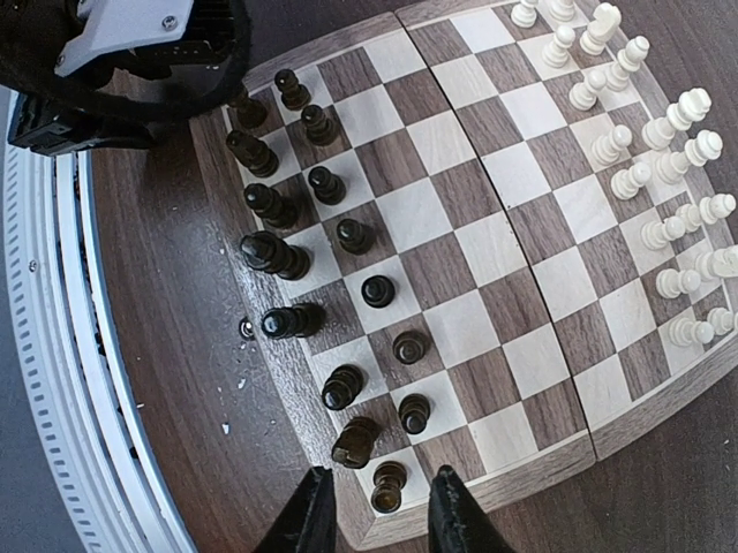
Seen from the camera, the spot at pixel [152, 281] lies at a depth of 231 mm.
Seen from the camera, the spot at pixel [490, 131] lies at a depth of 192 mm.
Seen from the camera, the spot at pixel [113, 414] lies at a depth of 226 mm.
